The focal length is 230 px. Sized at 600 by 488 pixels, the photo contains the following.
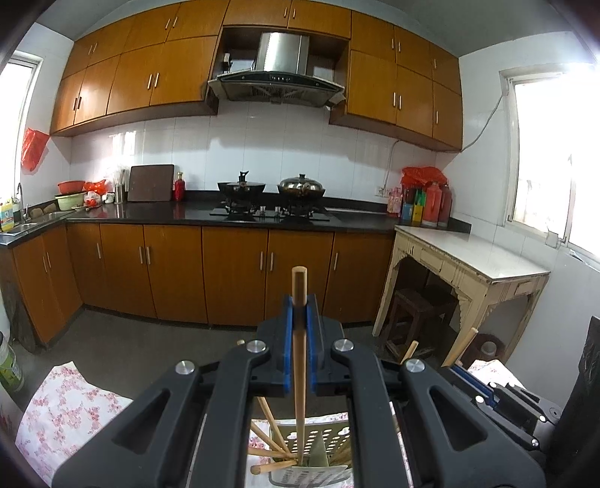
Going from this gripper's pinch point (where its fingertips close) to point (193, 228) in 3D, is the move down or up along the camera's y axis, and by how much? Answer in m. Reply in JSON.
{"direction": "up", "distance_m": 0.124}

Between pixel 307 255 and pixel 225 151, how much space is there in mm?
1002

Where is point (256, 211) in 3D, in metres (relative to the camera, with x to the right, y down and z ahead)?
(-0.263, -0.201, 1.373)

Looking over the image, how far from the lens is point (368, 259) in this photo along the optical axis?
139.3 cm

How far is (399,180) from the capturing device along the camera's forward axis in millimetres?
1852

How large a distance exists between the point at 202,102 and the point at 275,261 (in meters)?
1.10

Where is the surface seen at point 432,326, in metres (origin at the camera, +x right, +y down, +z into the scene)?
(0.941, 0.576, 1.357)

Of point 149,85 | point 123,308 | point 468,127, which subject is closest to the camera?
point 149,85

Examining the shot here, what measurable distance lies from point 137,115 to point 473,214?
2.67 m

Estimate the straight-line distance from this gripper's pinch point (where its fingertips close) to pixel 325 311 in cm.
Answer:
141.9

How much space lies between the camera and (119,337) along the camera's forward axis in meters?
1.07

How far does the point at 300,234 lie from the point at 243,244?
12.50 inches

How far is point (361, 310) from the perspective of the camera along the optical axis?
1531 millimetres

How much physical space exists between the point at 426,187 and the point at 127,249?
218.5 cm

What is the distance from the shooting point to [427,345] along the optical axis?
1.26 meters

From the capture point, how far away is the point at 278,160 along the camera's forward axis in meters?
1.66

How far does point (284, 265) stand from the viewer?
1315 mm

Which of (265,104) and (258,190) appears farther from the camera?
(265,104)

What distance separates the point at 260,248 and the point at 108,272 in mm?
1084

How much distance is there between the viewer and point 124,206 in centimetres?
133.8

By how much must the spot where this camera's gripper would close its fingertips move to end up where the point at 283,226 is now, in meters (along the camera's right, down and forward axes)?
(-0.088, -0.135, 1.116)

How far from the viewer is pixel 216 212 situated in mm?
1340

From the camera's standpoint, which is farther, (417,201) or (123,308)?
(417,201)

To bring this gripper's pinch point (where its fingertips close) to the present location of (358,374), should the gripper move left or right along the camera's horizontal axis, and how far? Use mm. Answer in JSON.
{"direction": "right", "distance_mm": 19}

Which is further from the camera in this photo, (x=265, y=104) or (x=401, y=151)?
(x=401, y=151)

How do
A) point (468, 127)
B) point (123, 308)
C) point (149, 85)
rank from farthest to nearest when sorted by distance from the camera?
point (468, 127), point (123, 308), point (149, 85)

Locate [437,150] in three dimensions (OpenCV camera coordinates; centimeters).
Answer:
(128.0, -87.9, 173.1)
